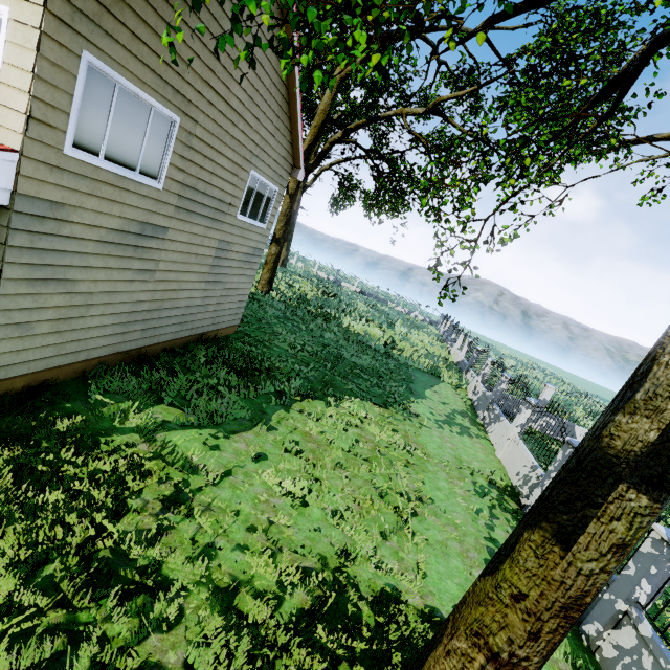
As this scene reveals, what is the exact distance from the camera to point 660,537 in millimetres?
5359

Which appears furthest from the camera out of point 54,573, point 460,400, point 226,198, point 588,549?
point 460,400

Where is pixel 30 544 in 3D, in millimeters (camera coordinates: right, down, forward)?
(-3457, 2386, 3809)

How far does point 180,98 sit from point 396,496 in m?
9.09

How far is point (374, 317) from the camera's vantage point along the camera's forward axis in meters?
27.8

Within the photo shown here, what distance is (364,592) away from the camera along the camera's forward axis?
4.88 m

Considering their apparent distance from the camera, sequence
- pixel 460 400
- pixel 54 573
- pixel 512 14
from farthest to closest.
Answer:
pixel 460 400 > pixel 512 14 > pixel 54 573

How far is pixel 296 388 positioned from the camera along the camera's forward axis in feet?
32.9

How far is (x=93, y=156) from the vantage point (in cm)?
535

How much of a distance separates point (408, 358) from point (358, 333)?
11.1ft

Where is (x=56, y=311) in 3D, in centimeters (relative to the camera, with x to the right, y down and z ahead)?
(-486, -41, 584)

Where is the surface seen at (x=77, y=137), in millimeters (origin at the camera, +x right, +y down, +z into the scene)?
(-3875, -2975, 5051)

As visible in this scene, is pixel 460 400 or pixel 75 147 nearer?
pixel 75 147

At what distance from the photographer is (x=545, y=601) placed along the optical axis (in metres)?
2.69

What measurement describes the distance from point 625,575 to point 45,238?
428 inches

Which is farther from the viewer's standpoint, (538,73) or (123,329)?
(538,73)

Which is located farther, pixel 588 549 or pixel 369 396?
pixel 369 396

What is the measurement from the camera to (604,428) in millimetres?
2729

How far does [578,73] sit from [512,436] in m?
10.7

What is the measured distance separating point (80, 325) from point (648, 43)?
11.1m

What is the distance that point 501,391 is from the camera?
48.0 feet

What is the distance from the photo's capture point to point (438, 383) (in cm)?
1805

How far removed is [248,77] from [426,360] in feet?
56.3
